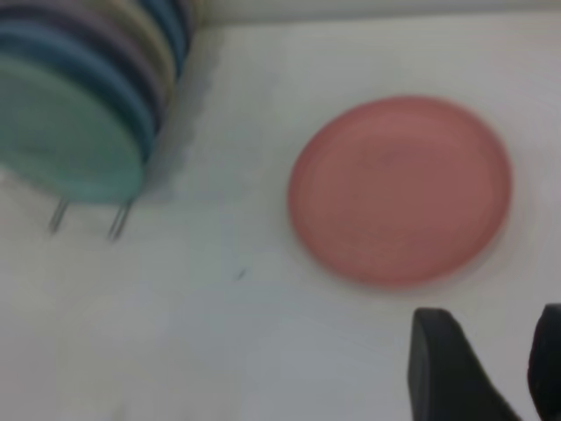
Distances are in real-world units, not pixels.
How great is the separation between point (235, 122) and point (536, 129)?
30.9 centimetres

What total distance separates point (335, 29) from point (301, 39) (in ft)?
0.135

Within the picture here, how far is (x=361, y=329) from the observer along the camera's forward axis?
1.469 ft

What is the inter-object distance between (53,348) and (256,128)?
30.8 centimetres

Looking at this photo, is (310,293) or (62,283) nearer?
(310,293)

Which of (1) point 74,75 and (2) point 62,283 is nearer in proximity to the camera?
(1) point 74,75

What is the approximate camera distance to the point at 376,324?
17.57 inches

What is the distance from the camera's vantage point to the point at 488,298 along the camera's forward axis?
43.1 cm

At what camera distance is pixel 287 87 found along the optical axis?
0.612 meters

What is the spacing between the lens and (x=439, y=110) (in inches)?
20.39

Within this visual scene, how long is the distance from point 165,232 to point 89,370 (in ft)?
0.493

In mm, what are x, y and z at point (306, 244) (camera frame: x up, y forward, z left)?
(-27, 495, -28)

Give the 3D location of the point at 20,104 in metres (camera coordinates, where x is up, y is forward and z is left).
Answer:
(0.100, 0.487, 0.231)

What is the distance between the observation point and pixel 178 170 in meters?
0.596

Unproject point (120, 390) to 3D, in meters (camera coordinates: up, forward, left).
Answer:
(-0.158, 0.483, 0.139)

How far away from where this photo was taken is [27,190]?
64.9 centimetres

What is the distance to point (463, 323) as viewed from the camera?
42.7 centimetres

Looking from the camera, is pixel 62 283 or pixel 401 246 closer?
pixel 401 246

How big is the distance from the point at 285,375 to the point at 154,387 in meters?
0.120

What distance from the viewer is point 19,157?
1.835 feet

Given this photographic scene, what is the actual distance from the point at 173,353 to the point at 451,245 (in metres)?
0.265
